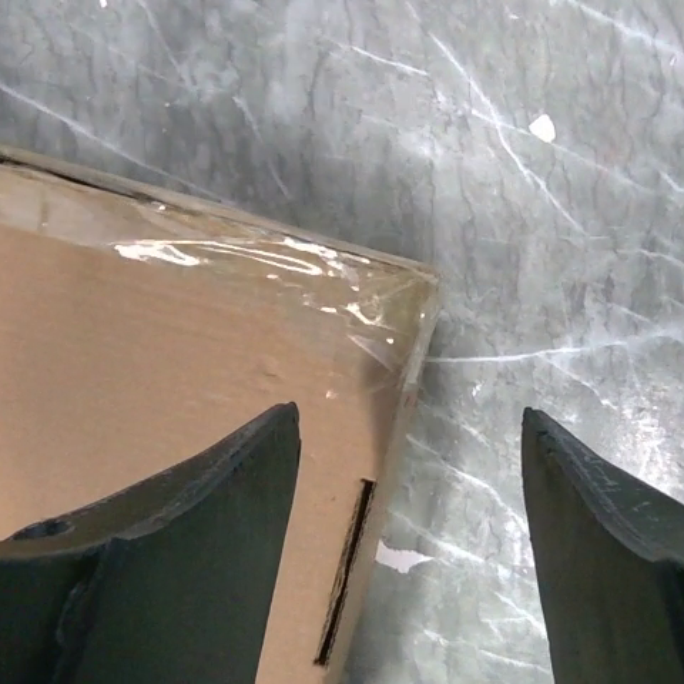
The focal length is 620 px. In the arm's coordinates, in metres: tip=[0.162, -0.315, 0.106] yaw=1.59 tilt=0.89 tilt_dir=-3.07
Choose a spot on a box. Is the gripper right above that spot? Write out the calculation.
Box: at (47, 364)
Spot straight below the gripper: (434, 391)
Offset right in the picture ≈ -0.115 m
Offset up in the picture ≈ 0.011 m
Picture right, in the arm's axes = (cos(yaw), sin(yaw)) = (cos(1.59), sin(1.59)) = (-0.019, 1.000)
Picture up, in the arm's axes = (-sin(yaw), cos(yaw)) = (-1.000, -0.019)
Move = offset right × picture right + offset up × picture up = -0.115 × (-0.019, 1.000) + 0.011 × (-1.000, -0.019) = (-0.009, -0.115) m
Target = tip + move = (0.162, -0.315) + (-0.009, -0.115) = (0.153, -0.430) m
Distance to move = √((-0.009)² + (-0.115)²) = 0.115 m
Lined up (within 0.02 m)? 0.115 ≥ 0.02, so no
